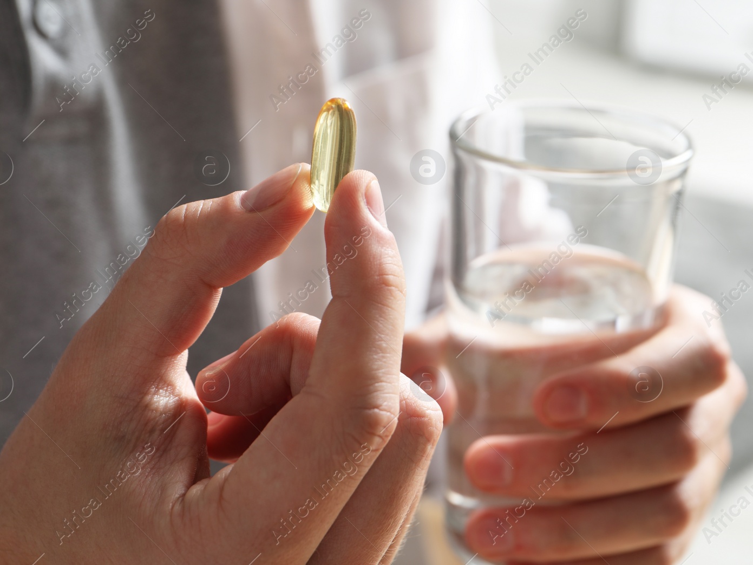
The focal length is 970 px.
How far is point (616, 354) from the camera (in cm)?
27.6
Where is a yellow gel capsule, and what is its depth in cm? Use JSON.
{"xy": [332, 150], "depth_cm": 21.5}
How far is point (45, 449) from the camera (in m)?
0.207
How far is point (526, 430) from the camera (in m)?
0.285
